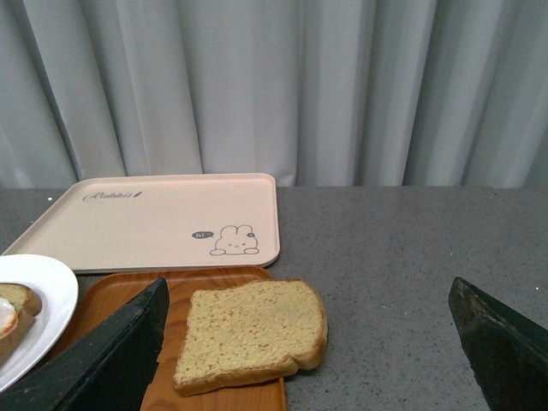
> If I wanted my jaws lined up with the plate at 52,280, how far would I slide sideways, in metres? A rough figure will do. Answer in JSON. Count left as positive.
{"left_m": 0.27}
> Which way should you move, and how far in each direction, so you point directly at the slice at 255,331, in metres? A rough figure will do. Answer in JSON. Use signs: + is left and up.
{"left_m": 0.03, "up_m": -0.20}
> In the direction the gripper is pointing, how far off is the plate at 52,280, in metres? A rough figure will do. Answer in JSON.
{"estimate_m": 0.22}
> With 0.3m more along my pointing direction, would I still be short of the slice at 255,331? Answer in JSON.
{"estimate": false}
